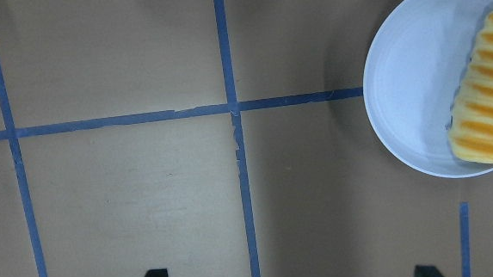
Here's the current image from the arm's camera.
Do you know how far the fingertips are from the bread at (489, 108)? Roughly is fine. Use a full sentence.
The straight-line distance between the gripper tips and the bread at (489, 108) is 32 centimetres.
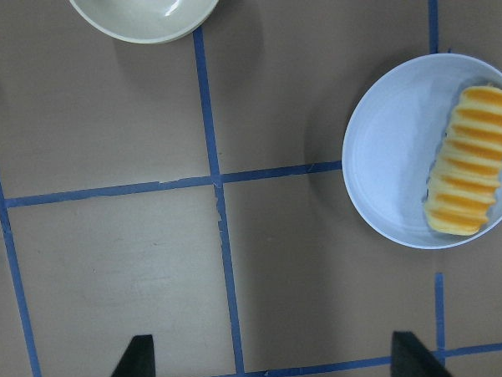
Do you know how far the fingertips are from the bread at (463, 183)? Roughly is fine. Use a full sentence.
The straight-line distance between the gripper tips and the bread at (463, 183) is 32 centimetres.
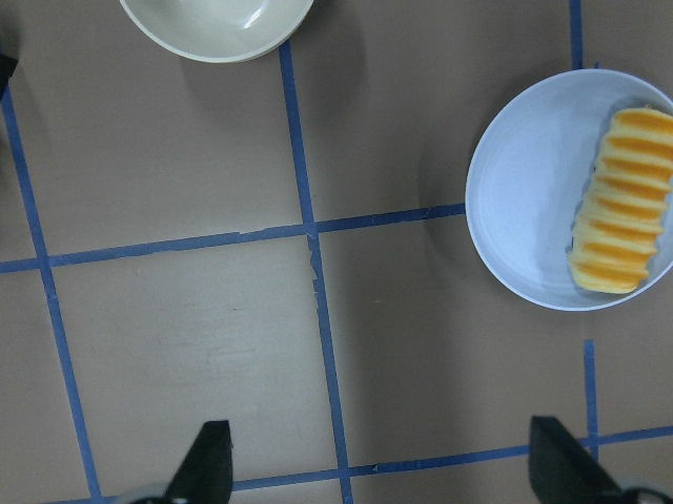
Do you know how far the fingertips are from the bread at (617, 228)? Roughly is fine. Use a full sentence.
The straight-line distance between the gripper tips and the bread at (617, 228) is 32 centimetres.
